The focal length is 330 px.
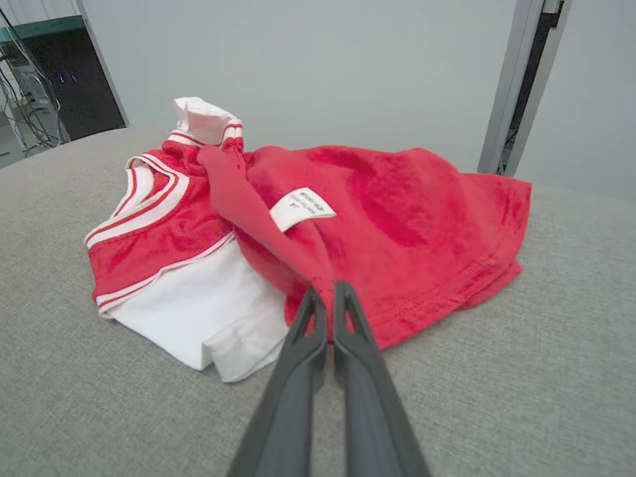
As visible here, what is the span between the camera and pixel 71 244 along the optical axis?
260 millimetres

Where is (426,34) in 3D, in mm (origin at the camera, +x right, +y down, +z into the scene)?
(176, -330, 519)

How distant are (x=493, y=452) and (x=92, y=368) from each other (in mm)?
194

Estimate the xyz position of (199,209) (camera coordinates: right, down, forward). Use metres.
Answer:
(-0.096, -0.024, 0.266)

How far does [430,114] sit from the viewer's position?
584mm

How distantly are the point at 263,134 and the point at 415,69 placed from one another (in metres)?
0.373

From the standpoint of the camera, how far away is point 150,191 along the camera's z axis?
0.997 ft

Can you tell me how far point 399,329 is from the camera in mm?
162

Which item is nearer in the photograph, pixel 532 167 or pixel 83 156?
pixel 83 156

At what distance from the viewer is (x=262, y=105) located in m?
0.732

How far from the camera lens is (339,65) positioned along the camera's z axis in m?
0.609

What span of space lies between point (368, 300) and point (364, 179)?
0.273 ft

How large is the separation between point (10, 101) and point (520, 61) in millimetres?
1904

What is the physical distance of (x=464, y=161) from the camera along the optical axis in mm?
603

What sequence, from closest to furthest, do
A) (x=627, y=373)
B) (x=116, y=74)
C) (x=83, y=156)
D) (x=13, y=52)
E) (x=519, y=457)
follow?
(x=519, y=457) → (x=627, y=373) → (x=83, y=156) → (x=116, y=74) → (x=13, y=52)

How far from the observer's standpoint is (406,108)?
0.598 m

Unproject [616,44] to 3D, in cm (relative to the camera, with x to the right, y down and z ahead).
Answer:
(41.0, -26.7, 42.0)

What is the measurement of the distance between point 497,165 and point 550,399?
1.776 ft

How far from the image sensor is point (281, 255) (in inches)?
5.44

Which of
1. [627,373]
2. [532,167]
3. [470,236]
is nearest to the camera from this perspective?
[627,373]

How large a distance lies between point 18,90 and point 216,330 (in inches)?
73.90

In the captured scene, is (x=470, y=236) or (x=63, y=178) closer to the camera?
(x=470, y=236)

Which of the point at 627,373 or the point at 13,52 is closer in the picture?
the point at 627,373
